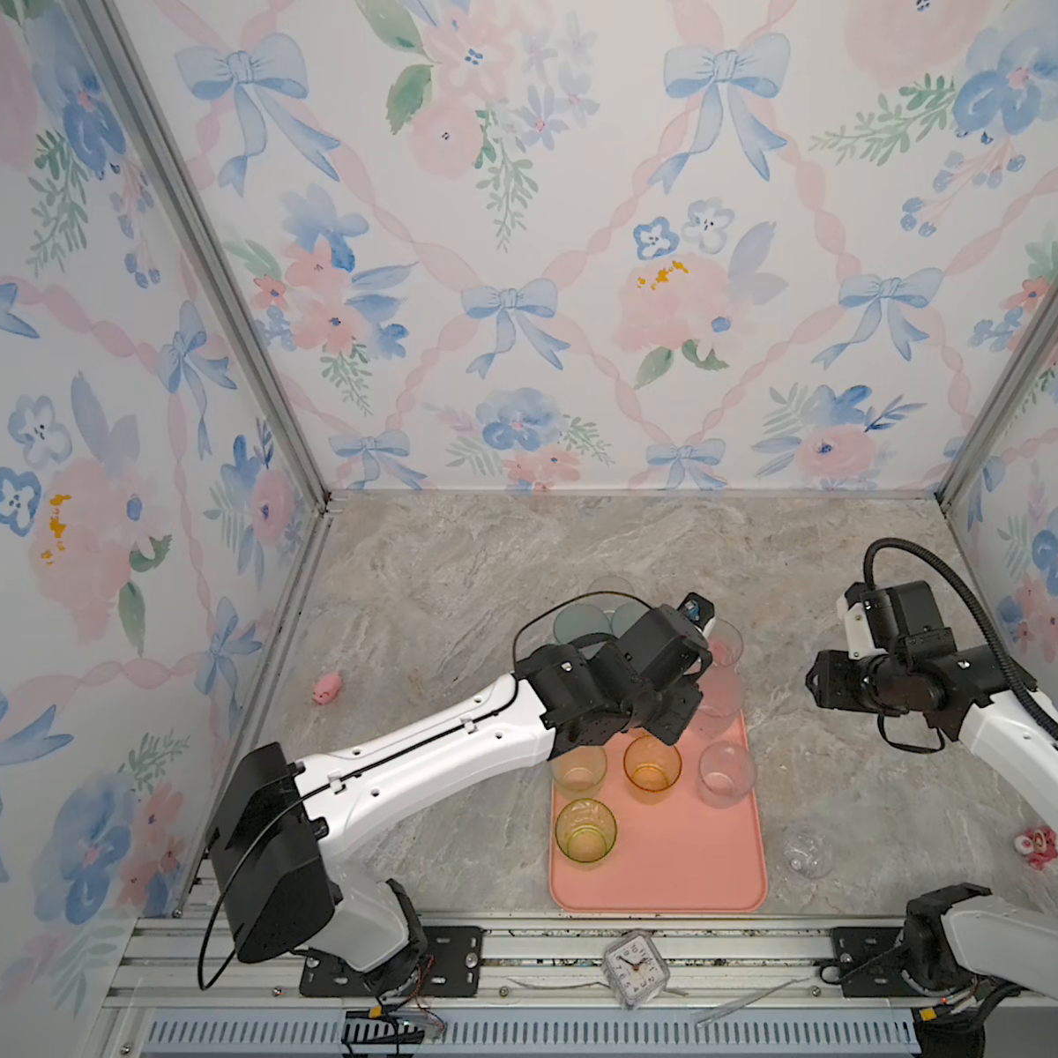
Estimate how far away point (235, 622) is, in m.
1.006
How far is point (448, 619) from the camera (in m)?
1.070
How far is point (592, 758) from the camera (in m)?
0.852
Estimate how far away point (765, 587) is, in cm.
111.7
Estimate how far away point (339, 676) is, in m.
0.988
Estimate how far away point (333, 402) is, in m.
1.129
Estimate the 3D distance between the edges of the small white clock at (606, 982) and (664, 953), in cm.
7.2
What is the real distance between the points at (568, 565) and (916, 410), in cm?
66.7
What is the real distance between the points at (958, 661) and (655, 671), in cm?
26.8
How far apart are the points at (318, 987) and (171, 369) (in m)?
0.778
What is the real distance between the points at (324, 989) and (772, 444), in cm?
104.9
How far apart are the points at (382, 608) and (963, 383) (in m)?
1.037
